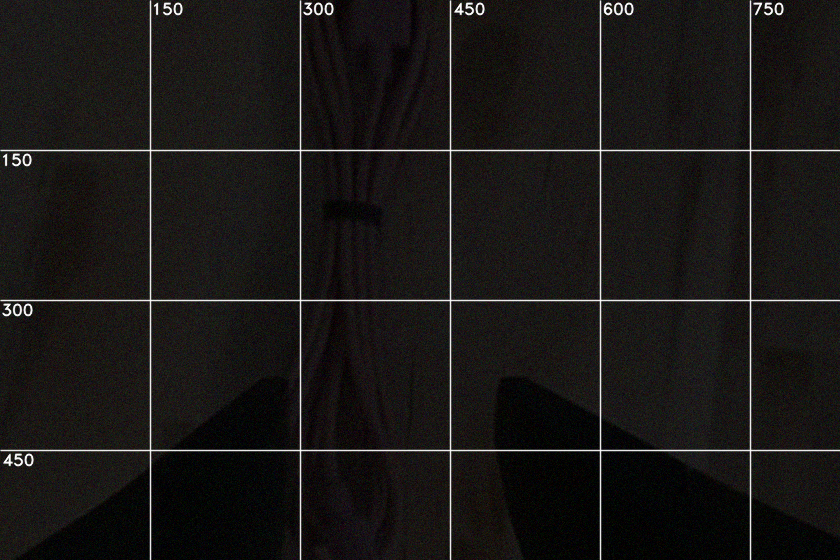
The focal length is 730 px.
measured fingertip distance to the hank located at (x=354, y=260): 3 inches
